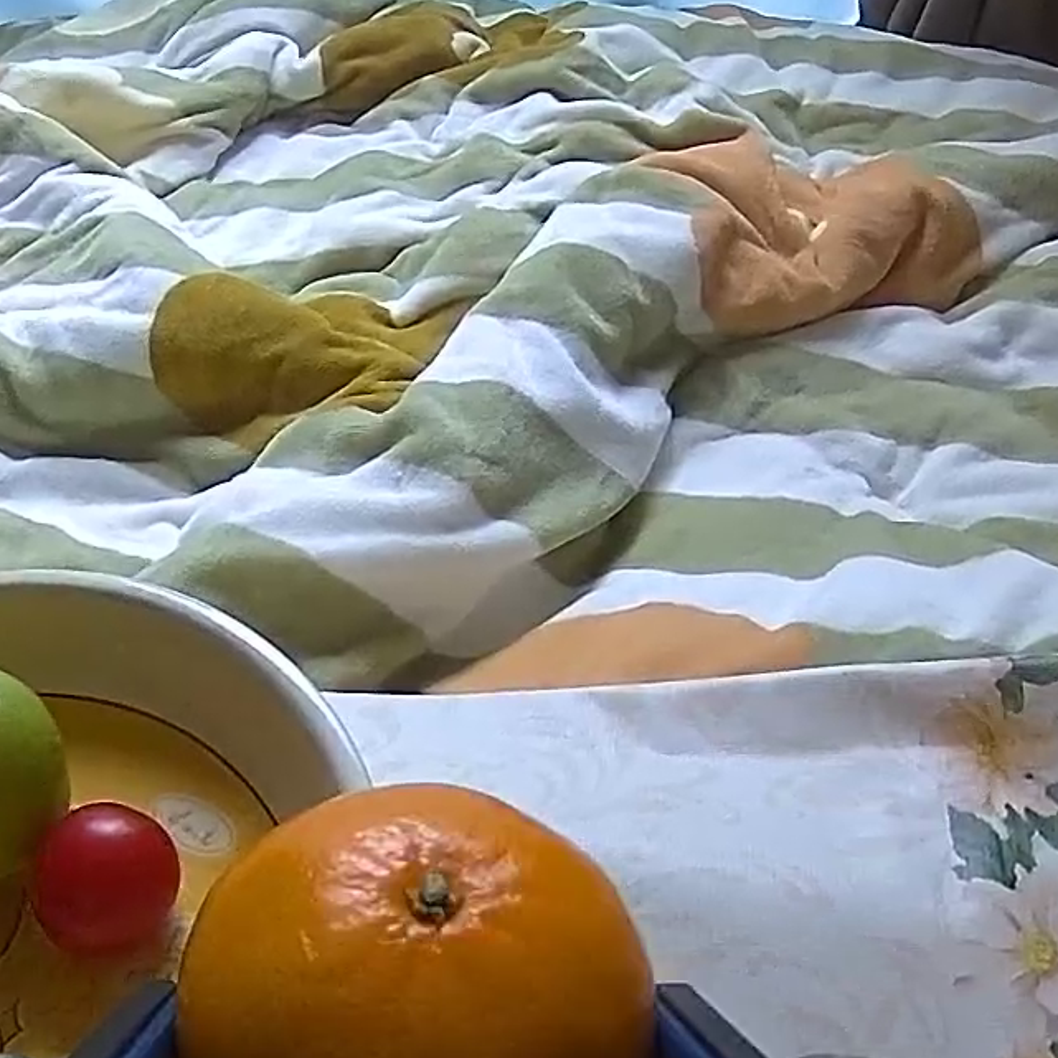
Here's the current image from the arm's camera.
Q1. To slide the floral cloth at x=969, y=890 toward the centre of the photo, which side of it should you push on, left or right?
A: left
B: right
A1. B: right

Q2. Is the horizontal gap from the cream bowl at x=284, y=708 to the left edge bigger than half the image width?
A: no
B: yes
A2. A: no

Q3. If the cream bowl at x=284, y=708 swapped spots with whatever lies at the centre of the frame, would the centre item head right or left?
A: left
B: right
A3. A: left

